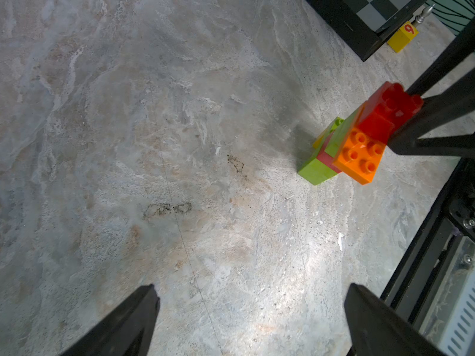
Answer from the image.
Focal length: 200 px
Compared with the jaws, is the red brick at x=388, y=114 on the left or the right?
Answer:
Right.
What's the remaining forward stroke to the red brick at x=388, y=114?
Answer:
Approximately 3.8 inches.
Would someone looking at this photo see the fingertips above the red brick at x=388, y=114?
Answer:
No.
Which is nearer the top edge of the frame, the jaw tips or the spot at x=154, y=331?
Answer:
The jaw tips.
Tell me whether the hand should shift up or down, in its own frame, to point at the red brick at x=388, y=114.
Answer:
Up.
